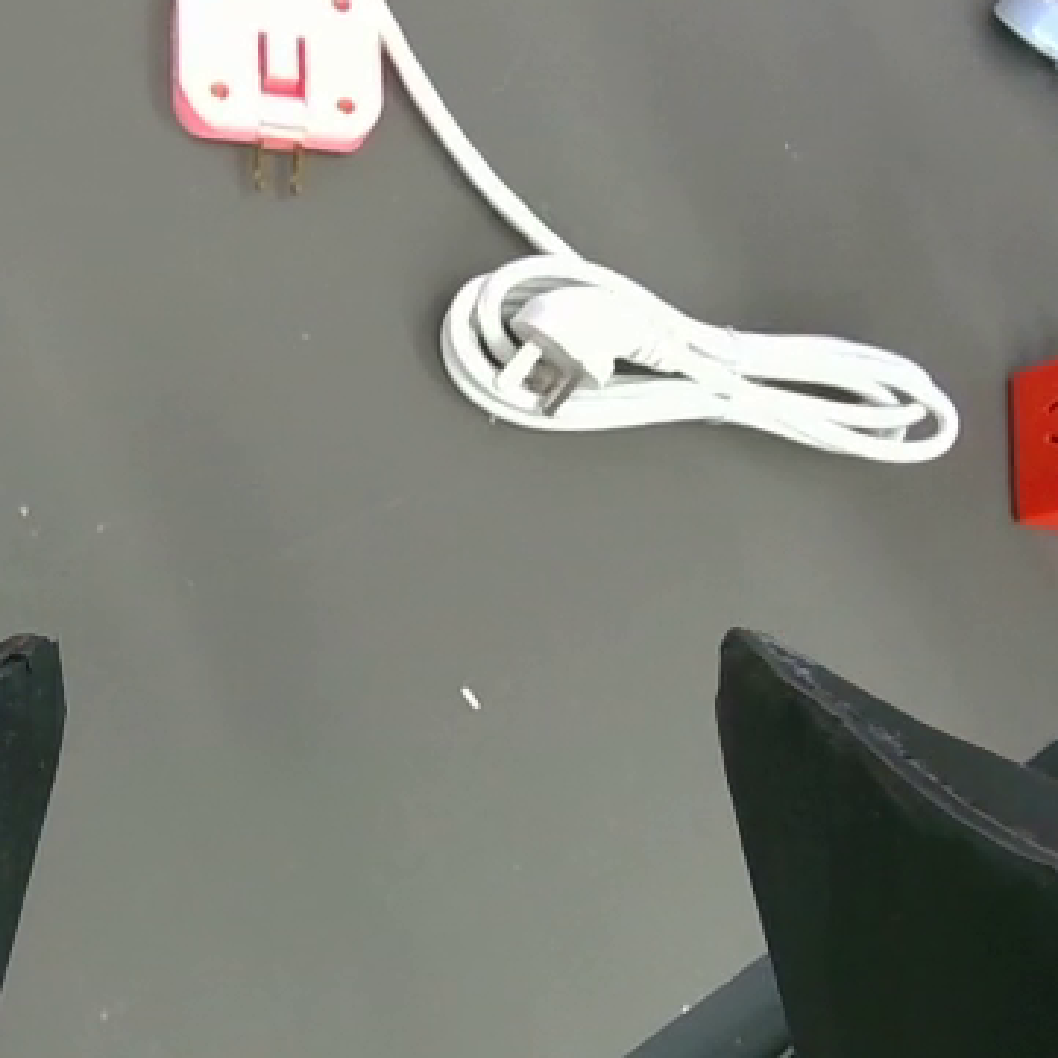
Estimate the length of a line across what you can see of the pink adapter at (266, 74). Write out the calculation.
True size ≈ 6.7 cm
Opposite edges: (174, 74), (382, 74)
Size in pixels = 382 - 174 = 208 px
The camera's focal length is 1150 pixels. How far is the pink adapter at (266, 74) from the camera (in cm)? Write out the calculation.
Distance = focal length × true size / size in pixels = 1150 × 6.7 / 208 = 37.0 cm
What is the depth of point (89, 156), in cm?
34.7
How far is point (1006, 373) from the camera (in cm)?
44.3
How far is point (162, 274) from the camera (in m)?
0.347
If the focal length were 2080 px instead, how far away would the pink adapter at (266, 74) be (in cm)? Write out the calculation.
Distance = focal length × true size / size in pixels = 2080 × 6.7 / 208 = 67.0 cm
